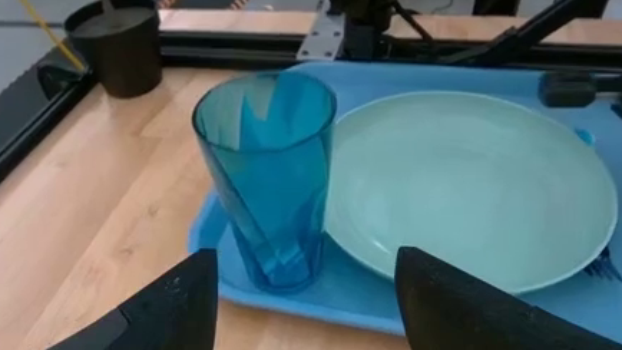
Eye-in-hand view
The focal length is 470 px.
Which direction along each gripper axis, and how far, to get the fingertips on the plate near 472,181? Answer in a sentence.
Move the gripper 0.185 meters right, 0.079 meters down and 0.310 meters forward.

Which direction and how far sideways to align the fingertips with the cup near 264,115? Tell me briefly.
Looks like 0.008 meters left.

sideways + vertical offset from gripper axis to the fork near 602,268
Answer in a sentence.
To line the gripper up with the fork near 602,268 in its own frame, it should move 0.252 meters right and 0.119 meters down.

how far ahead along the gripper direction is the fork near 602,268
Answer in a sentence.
It's 0.216 meters.

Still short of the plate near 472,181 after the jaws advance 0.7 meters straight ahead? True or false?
false

